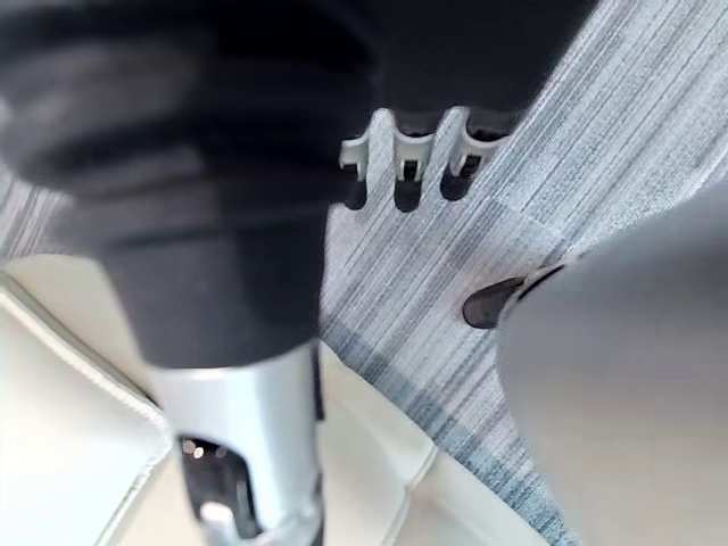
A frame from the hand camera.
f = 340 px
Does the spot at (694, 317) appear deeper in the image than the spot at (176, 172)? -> Yes
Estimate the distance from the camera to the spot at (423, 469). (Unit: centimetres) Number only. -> 39.2
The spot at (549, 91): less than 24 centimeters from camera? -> No
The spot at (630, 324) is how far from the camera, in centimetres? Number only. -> 11.3
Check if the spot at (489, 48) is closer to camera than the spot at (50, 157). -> No
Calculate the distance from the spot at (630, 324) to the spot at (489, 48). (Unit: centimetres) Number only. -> 9.9
